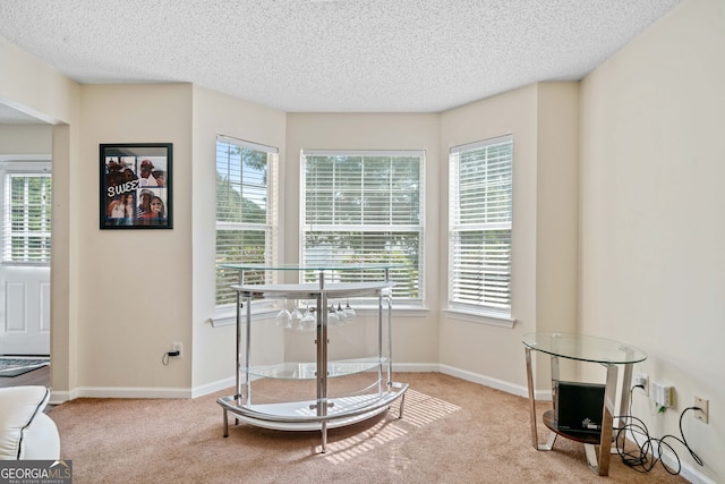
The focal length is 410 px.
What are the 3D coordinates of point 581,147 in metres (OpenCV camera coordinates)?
(1.73, -0.74, 3.24)

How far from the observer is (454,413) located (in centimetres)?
303

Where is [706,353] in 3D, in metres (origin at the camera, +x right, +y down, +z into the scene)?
(1.75, 0.56, 2.09)

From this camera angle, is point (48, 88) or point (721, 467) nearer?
point (721, 467)

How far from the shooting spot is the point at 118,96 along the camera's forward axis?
11.0ft

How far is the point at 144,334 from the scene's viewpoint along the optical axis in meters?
3.36

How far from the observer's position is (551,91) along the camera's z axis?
10.8ft

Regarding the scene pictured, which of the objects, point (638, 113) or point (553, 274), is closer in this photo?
point (638, 113)

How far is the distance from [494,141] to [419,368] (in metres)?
2.25

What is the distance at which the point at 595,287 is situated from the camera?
3.05 meters

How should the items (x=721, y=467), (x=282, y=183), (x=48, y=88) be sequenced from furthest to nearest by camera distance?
(x=282, y=183) > (x=48, y=88) > (x=721, y=467)

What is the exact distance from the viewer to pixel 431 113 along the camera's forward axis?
4023 millimetres

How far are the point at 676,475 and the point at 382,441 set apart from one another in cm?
161

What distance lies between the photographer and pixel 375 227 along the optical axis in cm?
407

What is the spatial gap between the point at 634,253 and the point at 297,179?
2.85 meters

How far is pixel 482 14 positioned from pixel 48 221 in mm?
4994

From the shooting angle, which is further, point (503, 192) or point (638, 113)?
point (503, 192)

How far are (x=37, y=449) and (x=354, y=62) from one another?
2.77 metres

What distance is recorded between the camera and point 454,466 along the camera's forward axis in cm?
231

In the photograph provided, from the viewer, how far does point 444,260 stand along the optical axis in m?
3.99

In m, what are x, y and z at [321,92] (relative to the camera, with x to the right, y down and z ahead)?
(-0.35, -1.27, 3.51)

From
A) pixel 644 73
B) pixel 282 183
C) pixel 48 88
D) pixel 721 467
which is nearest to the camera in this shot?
pixel 721 467

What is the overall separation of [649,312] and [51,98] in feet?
14.3
